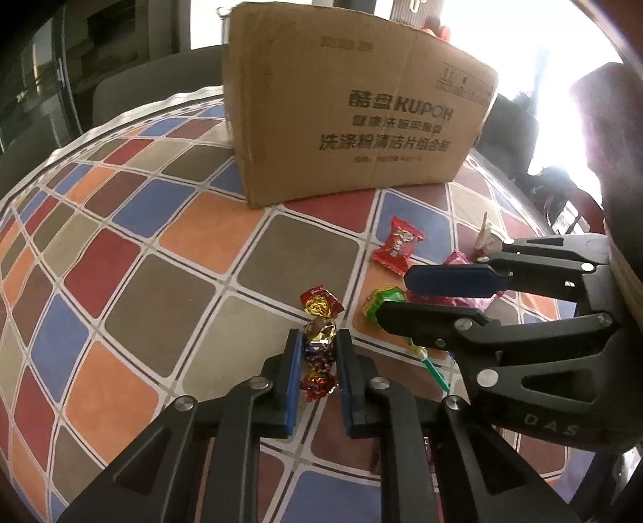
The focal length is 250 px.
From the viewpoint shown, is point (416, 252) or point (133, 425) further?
point (416, 252)

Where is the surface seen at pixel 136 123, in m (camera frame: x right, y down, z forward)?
(-0.333, -0.275, 0.295)

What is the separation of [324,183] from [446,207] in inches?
5.06

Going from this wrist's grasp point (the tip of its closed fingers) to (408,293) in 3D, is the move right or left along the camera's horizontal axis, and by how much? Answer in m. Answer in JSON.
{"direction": "right", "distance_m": 0.058}

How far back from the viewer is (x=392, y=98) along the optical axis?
132mm

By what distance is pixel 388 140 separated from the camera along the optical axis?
0.166 meters

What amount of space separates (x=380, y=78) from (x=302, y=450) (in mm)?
217

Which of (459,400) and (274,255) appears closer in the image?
(459,400)

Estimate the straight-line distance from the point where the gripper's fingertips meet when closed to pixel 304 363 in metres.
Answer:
0.017

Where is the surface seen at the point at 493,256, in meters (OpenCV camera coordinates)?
(0.094, -0.010, 0.109)

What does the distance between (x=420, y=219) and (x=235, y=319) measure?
17.0 cm

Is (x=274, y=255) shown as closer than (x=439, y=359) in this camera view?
No

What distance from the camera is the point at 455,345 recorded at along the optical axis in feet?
0.266

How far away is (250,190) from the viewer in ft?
0.538

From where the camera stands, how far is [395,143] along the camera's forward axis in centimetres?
17.0

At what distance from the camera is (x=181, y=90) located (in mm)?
389

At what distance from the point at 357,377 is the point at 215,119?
370mm

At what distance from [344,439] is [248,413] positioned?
6.9 cm

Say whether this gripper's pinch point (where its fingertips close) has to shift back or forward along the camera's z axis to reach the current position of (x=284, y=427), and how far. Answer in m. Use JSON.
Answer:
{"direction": "back", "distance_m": 0.066}

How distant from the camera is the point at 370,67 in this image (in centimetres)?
10.8

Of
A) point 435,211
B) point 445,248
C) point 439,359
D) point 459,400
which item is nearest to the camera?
point 459,400

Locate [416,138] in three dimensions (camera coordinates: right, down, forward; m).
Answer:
(0.081, -0.112, 0.171)

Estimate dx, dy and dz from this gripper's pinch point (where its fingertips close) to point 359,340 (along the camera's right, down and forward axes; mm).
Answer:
(24, 3, 7)

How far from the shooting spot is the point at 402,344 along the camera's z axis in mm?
138

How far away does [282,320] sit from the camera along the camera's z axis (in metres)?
0.139

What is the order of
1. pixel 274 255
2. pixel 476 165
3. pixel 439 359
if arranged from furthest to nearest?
pixel 476 165 > pixel 274 255 > pixel 439 359

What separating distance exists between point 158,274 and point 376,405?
0.503 feet
